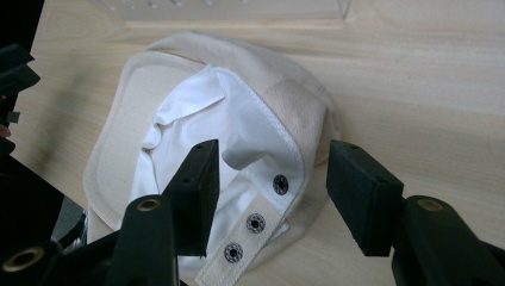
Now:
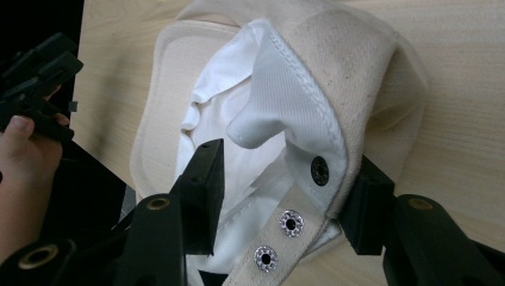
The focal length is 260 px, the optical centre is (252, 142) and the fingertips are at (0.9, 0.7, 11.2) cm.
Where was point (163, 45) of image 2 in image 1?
[131, 70]
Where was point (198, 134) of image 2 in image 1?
[158, 153]
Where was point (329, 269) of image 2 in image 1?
[270, 274]
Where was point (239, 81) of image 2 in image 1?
[200, 109]
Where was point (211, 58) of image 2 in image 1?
[176, 87]
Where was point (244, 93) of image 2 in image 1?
[203, 120]
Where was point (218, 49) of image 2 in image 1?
[184, 79]
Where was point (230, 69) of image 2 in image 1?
[193, 98]
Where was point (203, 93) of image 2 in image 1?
[166, 116]
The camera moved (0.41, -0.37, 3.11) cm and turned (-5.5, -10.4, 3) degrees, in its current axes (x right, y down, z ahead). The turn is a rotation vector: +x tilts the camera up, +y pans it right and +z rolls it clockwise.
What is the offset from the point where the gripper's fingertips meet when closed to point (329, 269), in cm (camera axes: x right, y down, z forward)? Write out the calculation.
Match in image 1: (270, 274)
Lens distortion: small
Without the rotation = (270, 274) rotated by (5.5, 10.4, -3) degrees = (323, 245)
Parallax in y = 245 − 269 = -24 px
Pixels from centre = 245 − 142 = 103 px
Depth = (focal length × move down − pixels from centre × move ahead) ÷ parallax = (260 × (-0.37) − 103 × 3.11) ÷ (-24) = (-96.2 − 320.33) ÷ (-24) = -416.53 ÷ (-24) = 17.4 cm
Right of the camera = (x − centre x) × depth ÷ focal length = (329 − 252) × 17.4 ÷ 260 = 5.2 cm
Down from the camera = (y − centre y) × depth ÷ focal length = (269 − 142) × 17.4 ÷ 260 = 8.5 cm
Offset = (right, down, depth) − fingertips = (5.2, 8.5, 17.4) − (0.9, 0.7, 11.2) = (4.3, 7.8, 6.2) cm
Would the fingertips close on that exact spot? no
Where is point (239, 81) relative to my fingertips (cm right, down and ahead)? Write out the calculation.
Match in image 1: (200, 109)
Lens distortion: small
Without the rotation = (200, 109) rotated by (5.5, 10.4, -3) degrees = (245, 86)
Parallax in x = 245 − 239 = 6 px, too small to triangulate
Depth ≈ 20.9 cm
Right of the camera = (x − centre x) × depth ÷ focal length = (239 − 252) × 20.9 ÷ 260 = -1.0 cm
Down from the camera = (y − centre y) × depth ÷ focal length = (81 − 142) × 20.9 ÷ 260 = -4.9 cm
Offset = (right, down, depth) − fingertips = (-1.0, -4.9, 20.9) − (0.9, 0.7, 11.2) = (-1.9, -5.6, 9.7) cm
Would the fingertips close on that exact spot? no
